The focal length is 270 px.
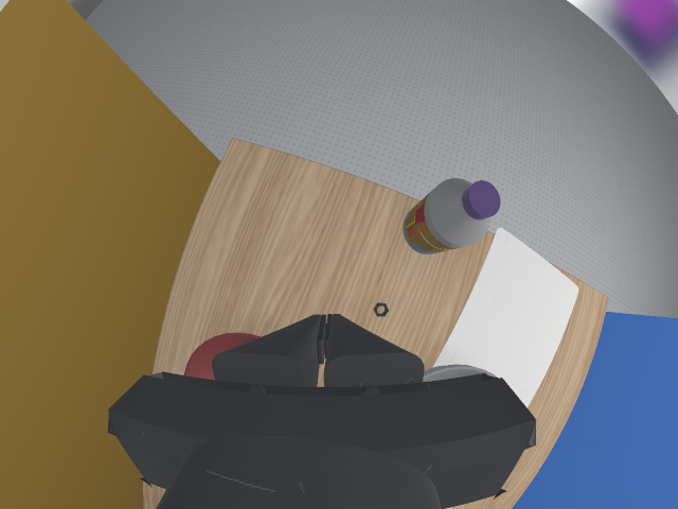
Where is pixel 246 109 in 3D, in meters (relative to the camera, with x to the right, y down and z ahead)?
(-0.513, -0.801, 1.309)

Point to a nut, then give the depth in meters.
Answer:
(382, 314), 0.323 meters

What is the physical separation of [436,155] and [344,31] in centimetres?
104.8

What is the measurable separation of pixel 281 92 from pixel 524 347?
1.556 meters

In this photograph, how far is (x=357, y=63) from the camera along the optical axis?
133.7cm

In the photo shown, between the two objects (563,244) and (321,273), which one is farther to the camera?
(563,244)

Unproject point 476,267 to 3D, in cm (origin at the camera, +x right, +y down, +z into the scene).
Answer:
(18.5, 1.8, 33.7)

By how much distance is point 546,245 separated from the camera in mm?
1261

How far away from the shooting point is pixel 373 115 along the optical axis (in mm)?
1307

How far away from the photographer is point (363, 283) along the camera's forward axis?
0.334 metres

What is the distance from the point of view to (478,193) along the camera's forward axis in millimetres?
191

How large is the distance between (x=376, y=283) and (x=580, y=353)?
40.3cm

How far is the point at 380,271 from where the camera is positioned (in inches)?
13.21

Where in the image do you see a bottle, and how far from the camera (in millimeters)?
(451, 216), 218 millimeters

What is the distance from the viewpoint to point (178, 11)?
1.405m

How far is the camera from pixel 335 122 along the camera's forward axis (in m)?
1.302

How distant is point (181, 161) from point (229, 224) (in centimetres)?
19.6

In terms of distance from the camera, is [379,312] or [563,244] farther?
[563,244]

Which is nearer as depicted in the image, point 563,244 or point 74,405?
point 74,405
